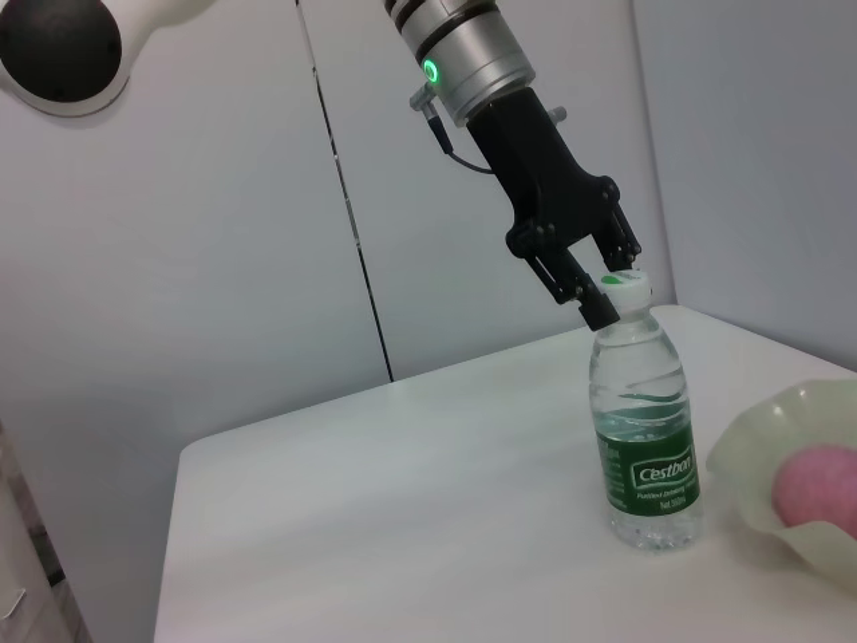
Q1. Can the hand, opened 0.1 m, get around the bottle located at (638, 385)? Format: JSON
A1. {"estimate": true}

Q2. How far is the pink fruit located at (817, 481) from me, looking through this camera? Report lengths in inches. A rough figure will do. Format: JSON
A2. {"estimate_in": 18}

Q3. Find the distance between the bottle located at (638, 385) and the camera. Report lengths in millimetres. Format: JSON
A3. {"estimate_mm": 485}

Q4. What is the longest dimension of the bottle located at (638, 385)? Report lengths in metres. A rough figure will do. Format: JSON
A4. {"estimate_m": 0.18}

